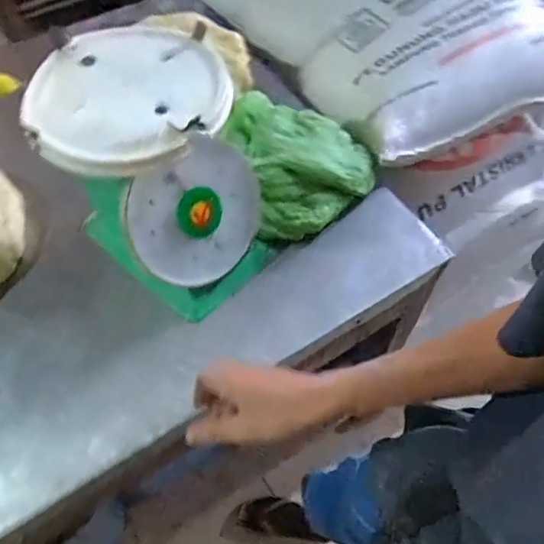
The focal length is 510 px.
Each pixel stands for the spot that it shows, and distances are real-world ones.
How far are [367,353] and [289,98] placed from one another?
0.500 metres

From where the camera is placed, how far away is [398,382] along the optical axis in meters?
0.439

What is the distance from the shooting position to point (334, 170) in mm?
764

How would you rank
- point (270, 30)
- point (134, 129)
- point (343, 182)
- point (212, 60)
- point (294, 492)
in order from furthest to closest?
point (294, 492)
point (270, 30)
point (343, 182)
point (212, 60)
point (134, 129)

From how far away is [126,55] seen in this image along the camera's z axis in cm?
59.0

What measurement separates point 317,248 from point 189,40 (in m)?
0.342

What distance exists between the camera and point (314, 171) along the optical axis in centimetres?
75.8

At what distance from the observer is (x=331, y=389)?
1.485ft

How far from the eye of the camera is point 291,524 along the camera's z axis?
4.125 ft

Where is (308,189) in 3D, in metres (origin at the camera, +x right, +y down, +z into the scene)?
(0.054, -0.124, 0.758)

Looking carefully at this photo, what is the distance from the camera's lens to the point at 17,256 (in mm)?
732

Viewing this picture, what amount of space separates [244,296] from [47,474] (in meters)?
0.334

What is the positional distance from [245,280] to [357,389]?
333 mm

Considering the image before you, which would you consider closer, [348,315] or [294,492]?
[348,315]

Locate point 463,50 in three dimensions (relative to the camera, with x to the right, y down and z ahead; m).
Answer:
(0.329, -0.380, 0.868)

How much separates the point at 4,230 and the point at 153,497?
0.747 meters

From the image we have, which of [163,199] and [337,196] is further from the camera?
[337,196]

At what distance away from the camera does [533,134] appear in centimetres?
105.9

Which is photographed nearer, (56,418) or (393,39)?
(56,418)

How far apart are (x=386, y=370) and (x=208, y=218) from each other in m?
0.326

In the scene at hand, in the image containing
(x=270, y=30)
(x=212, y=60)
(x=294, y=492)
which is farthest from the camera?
(x=294, y=492)

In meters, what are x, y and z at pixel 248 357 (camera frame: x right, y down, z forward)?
(-0.033, 0.119, 0.709)

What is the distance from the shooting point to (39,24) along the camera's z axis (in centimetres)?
157.5
